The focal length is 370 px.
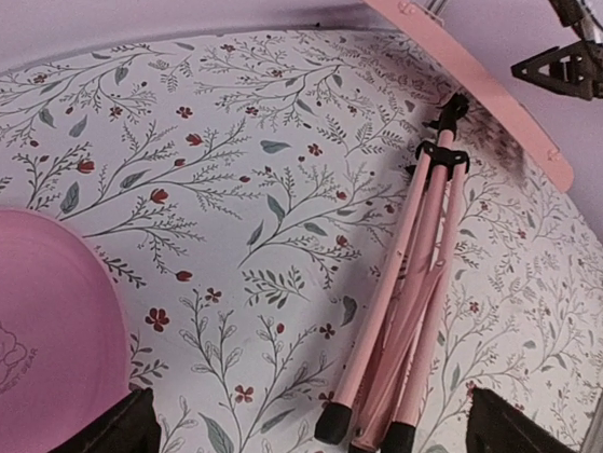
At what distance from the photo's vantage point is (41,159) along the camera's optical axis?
26.7cm

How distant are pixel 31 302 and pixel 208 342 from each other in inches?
5.17

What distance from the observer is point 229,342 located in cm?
25.0

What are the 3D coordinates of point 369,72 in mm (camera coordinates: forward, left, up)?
(523, -103, 235)

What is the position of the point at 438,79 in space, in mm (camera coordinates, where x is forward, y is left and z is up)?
(613, -252, 274)

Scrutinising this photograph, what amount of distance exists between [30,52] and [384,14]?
0.432m

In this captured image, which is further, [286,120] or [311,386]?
[286,120]

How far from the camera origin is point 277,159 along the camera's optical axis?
1.178 feet

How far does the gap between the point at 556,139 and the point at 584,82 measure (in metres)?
0.379

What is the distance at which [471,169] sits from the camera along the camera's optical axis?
484 mm

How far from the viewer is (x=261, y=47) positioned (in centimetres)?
46.2

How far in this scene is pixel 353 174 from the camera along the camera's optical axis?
15.23 inches

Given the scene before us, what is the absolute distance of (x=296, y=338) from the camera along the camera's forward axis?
269 mm

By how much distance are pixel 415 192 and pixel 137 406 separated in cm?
30.8

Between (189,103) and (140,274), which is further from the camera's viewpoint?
(189,103)

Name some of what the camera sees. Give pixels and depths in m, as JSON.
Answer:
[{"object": "pink disc", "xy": [33, 342], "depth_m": 0.193}, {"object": "small bear emblem", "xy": [1, 344], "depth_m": 0.182}]

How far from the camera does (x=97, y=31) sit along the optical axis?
36.2 cm

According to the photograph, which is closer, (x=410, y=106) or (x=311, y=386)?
(x=311, y=386)
